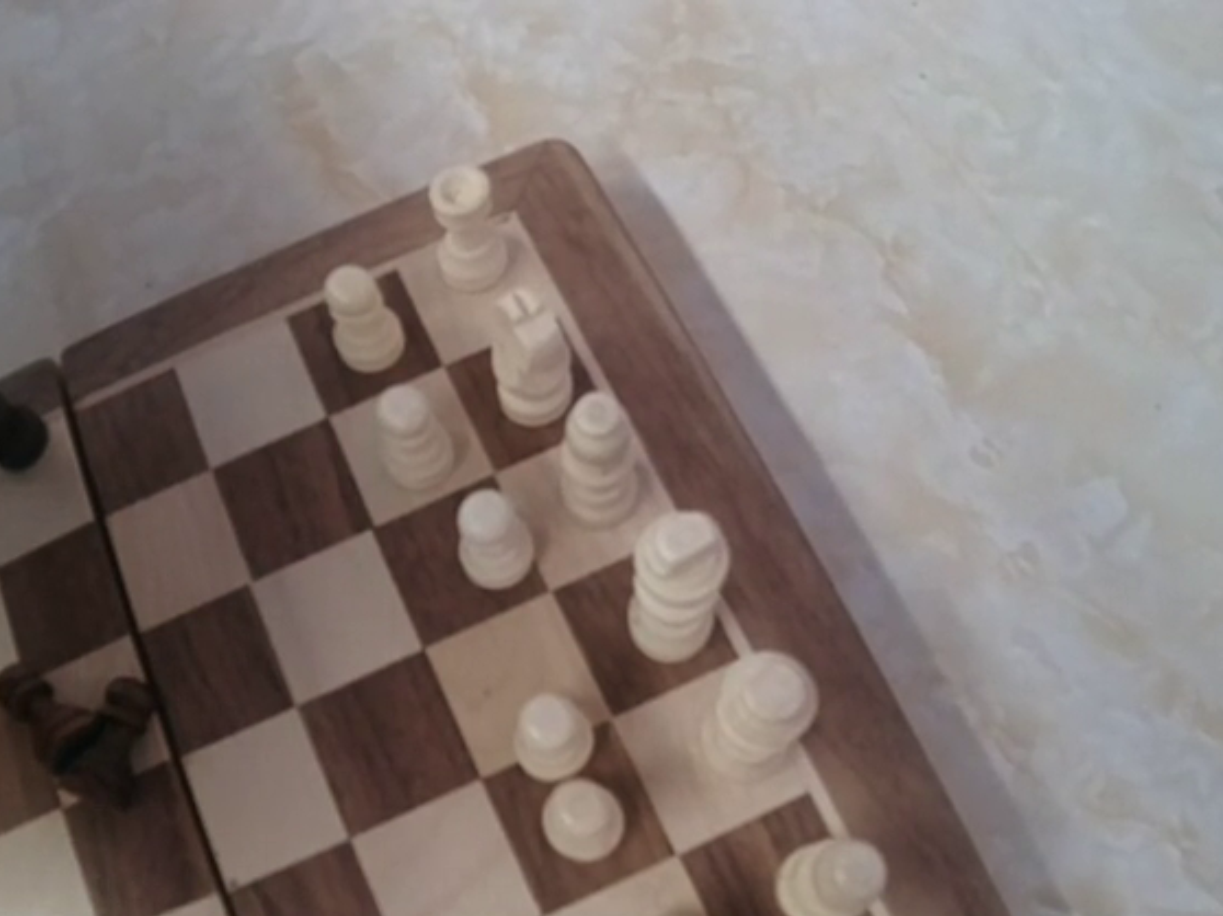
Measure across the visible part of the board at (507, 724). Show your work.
Real size ≈ 14.2 cm
Endpoints: (215, 854), (827, 582)
Apparent size = √((827 − 215)² + (854 − 582)²) = 670 px
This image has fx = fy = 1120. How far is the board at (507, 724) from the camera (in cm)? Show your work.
Distance = focal length × real size ÷ apparent size = 1120 × 14.2 ÷ 670 = 23.7 cm
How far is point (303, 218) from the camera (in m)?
0.31
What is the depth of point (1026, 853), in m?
0.23
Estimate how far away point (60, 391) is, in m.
0.27
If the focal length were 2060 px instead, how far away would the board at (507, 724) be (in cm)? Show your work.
Distance = focal length × real size ÷ apparent size = 2060 × 14.2 ÷ 670 = 43.7 cm
